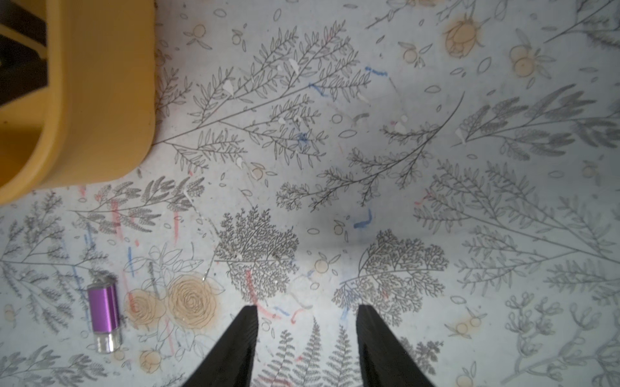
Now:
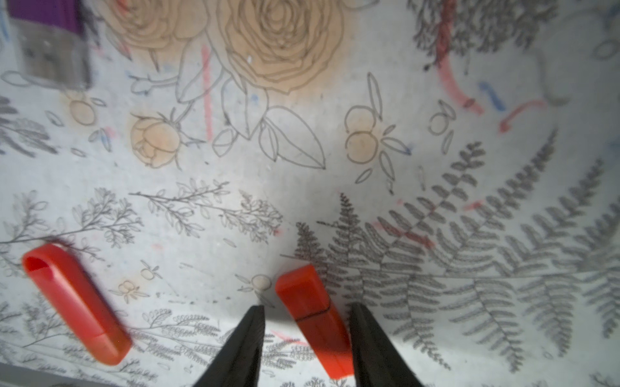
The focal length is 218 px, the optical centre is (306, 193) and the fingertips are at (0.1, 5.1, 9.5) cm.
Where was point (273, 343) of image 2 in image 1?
out of view
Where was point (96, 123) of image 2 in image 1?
[124, 358]
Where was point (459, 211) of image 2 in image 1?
[294, 362]
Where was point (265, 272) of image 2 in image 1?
out of view
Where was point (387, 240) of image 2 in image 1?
[267, 385]
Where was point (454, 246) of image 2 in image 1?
[300, 382]
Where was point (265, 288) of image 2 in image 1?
out of view
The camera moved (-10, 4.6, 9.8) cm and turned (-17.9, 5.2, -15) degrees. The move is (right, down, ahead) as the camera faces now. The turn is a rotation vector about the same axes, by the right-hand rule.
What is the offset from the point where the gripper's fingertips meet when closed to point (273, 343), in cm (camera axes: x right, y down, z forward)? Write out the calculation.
Same point in image 1: out of view, so can't triangulate
Depth by eye ≈ 10.6 cm
Right of the camera ≈ -1.6 cm
Down from the camera ≈ 6.8 cm
From the fingertips = (right, down, depth) − fingertips = (-1.6, 6.8, 10.6) − (0.1, 5.1, 9.5) = (-1.7, 1.7, 1.1) cm
Between the fingers? no
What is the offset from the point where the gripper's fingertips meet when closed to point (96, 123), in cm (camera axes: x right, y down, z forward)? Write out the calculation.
Same point in image 1: (124, 358)
Lens distortion: small, but non-square pixels can throw off triangulation
Depth by eye ≈ 7.7 cm
Right of the camera ≈ -7.5 cm
Down from the camera ≈ -2.3 cm
From the fingertips = (right, down, depth) − fingertips = (-7.5, -2.3, 7.7) − (0.1, 5.1, 9.5) = (-7.6, -7.4, -1.8) cm
Between the fingers? no
